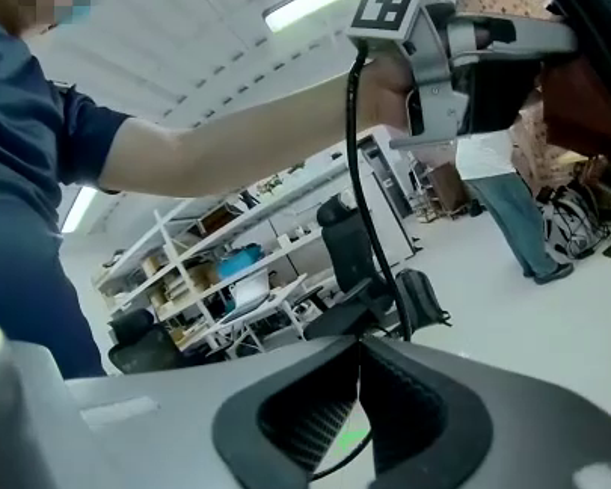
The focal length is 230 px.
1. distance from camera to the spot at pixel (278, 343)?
Roughly 228 centimeters.
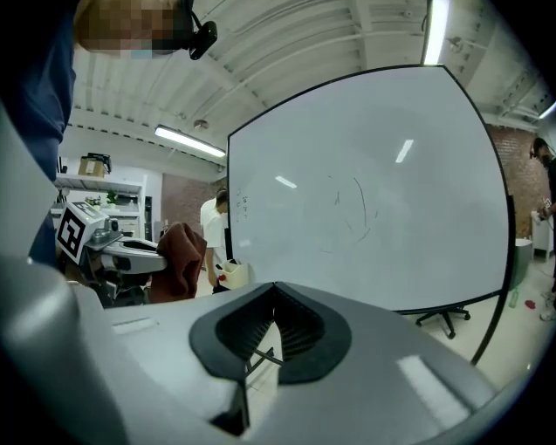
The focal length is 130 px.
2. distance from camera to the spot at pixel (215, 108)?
Roughly 134 centimeters.
